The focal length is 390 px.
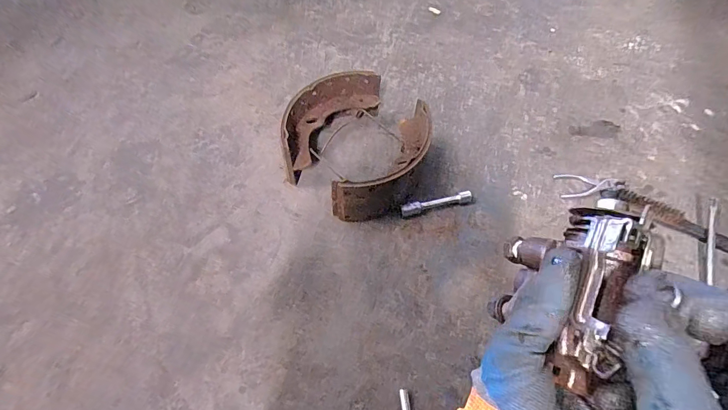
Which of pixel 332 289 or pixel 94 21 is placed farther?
pixel 94 21

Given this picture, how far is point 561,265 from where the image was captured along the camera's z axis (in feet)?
0.719

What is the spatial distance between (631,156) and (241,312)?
0.889 metres

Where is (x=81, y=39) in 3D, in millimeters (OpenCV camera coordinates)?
(-698, -407, 974)

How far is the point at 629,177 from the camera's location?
85.9 centimetres

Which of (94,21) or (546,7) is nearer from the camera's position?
(94,21)

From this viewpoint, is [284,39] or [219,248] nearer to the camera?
[219,248]

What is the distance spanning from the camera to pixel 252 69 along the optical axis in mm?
974

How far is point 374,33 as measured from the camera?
1.070 meters

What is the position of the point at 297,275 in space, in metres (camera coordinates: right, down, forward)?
(-0.119, 0.126, 0.711)

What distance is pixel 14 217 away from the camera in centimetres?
75.8

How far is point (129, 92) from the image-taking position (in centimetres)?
90.3

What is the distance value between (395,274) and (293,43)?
2.208 feet

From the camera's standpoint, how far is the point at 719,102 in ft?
3.334

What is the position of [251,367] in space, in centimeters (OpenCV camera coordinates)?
(-18.0, 26.1, 63.4)

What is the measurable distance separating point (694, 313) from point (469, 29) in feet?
3.581

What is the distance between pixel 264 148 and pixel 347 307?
1.277ft

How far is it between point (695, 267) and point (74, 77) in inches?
54.98

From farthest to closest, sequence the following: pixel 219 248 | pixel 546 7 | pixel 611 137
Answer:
pixel 546 7 > pixel 611 137 > pixel 219 248

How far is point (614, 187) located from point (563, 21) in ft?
1.964

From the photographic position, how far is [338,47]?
102.9 cm

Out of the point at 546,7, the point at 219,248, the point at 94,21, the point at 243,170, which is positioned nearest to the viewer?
the point at 219,248

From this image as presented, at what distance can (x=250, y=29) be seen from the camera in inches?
41.07
